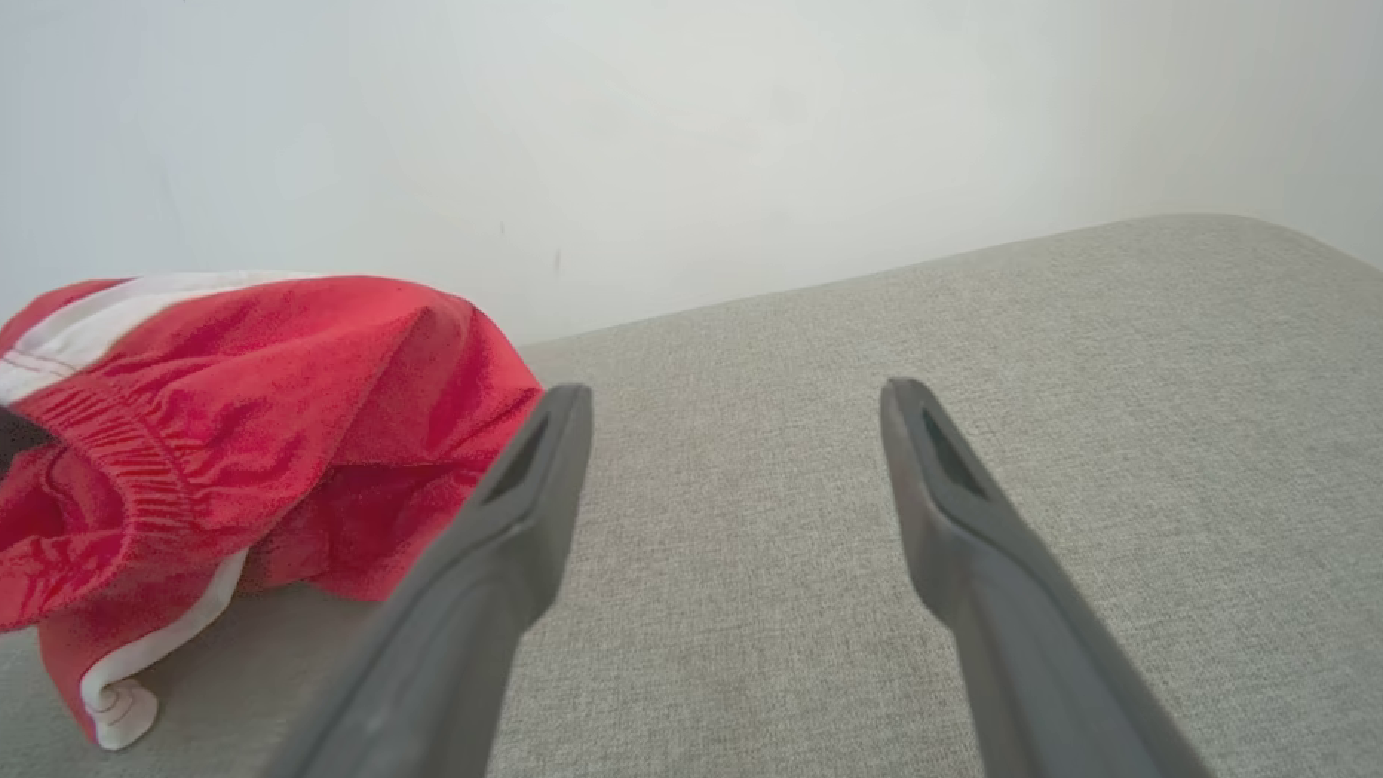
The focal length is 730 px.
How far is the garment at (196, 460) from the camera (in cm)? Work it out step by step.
True size ≈ 14.7 cm
Edges: (41, 650), (348, 276)
Size in pixels = √((348 − 41)² + (650 − 276)²) = 484 px
Depth = focal length × true size / size in pixels = 730 × 14.7 / 484 = 22.2 cm
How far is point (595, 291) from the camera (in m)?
0.60
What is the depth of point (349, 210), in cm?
55.8
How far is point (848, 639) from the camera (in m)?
0.21
